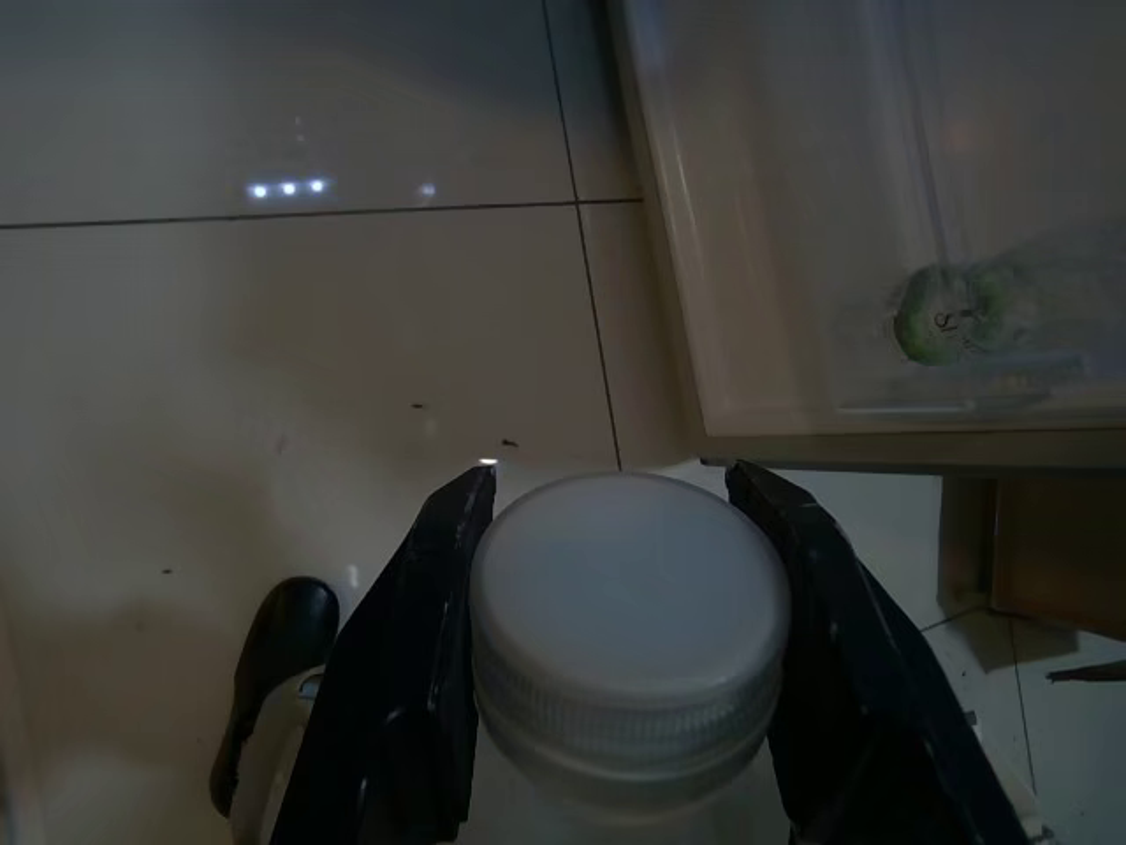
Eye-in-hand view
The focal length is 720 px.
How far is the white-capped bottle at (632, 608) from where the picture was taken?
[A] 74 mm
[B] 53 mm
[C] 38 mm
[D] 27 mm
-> [A]
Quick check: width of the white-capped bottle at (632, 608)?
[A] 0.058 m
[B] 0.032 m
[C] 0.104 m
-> [B]
